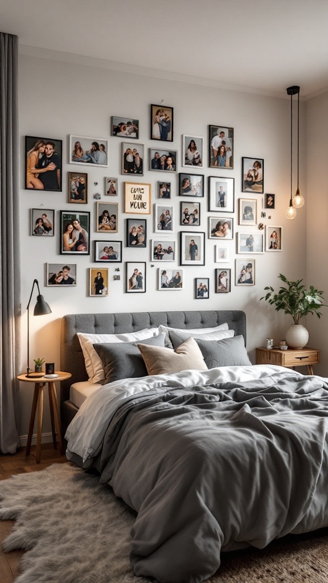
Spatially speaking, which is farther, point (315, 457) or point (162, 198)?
point (162, 198)

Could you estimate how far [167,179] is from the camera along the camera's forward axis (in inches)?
200

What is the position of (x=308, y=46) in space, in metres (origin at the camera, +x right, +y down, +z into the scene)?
(1.22, -2.07, 4.45)

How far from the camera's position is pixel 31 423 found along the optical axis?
4270 millimetres

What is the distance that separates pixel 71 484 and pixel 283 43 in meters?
3.81

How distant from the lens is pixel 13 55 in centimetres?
429

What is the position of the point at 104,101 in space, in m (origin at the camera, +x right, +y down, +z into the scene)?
(-0.54, -1.72, 4.77)

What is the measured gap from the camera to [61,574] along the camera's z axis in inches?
94.5

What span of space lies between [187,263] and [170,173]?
34.8 inches

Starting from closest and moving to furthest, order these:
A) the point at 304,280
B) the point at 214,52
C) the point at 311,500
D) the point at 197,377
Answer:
1. the point at 311,500
2. the point at 197,377
3. the point at 214,52
4. the point at 304,280

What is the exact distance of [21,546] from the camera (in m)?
2.70

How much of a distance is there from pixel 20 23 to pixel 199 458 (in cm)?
349

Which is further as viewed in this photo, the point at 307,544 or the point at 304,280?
the point at 304,280

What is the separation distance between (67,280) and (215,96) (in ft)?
7.89

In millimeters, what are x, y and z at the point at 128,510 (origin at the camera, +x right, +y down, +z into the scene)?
(-206, 1285, 3100)

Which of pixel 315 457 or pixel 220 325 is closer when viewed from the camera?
pixel 315 457

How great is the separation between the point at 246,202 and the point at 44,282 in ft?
7.45

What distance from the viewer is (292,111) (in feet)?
18.7

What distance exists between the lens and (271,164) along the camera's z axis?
5.61m

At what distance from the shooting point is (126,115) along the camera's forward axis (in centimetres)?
488

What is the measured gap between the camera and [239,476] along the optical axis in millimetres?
2520

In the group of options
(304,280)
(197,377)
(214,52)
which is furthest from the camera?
(304,280)

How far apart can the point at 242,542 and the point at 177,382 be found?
1.31 meters
